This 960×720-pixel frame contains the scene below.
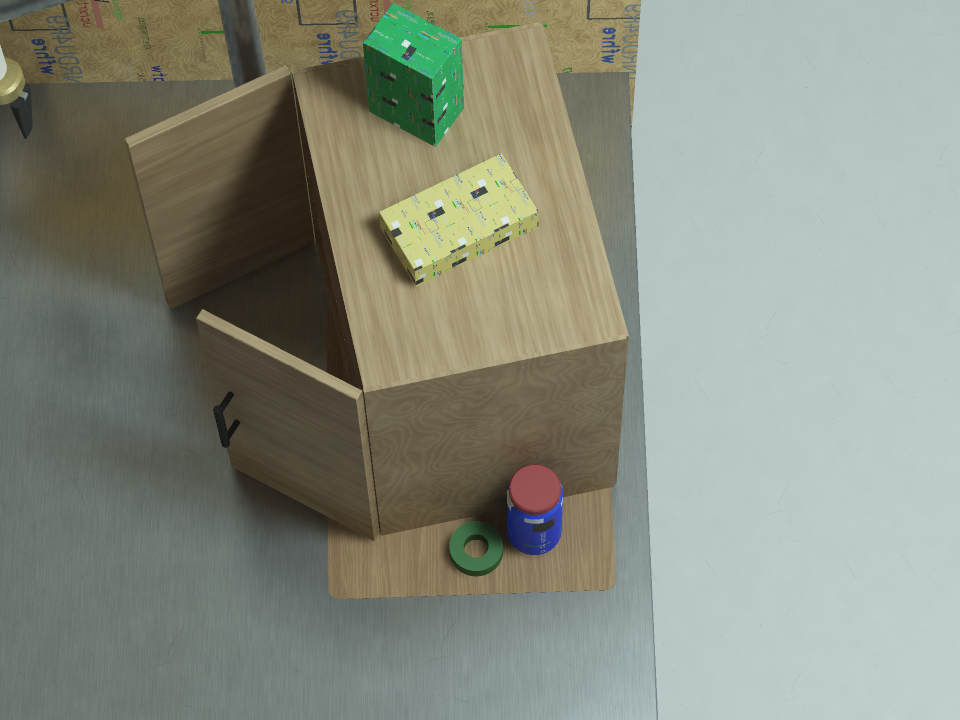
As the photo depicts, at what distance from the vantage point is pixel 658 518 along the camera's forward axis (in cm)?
445.8

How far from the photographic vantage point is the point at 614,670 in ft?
11.150

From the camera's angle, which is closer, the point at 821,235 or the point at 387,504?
the point at 387,504

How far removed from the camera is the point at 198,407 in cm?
356.4

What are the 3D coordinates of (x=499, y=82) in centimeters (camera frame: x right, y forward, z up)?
(2.3, 326.7, 33.4)

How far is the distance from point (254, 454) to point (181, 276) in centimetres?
28.4

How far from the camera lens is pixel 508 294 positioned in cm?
314.3

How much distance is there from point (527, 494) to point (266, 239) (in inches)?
20.97

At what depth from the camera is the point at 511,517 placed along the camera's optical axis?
3.388 metres

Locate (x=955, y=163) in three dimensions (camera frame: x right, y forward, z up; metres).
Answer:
(0.832, 4.741, 0.344)

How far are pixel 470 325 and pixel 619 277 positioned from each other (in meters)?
0.555

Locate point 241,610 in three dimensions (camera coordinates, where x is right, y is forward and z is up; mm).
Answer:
(-303, 3440, -318)

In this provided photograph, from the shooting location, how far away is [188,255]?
3.525 metres

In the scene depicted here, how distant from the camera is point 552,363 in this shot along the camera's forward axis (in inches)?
123.28

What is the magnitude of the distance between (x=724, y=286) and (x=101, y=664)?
5.266 ft

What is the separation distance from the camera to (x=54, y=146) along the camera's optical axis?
12.267ft

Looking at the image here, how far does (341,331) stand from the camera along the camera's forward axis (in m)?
3.602

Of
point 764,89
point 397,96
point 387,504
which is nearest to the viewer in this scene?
point 397,96

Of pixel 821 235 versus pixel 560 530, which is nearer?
pixel 560 530

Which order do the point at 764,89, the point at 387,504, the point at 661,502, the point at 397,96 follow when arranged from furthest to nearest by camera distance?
the point at 764,89 > the point at 661,502 > the point at 387,504 > the point at 397,96

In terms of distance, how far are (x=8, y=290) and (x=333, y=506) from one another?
0.564m

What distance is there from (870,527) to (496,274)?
148.1 cm

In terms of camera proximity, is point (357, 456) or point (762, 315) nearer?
point (357, 456)
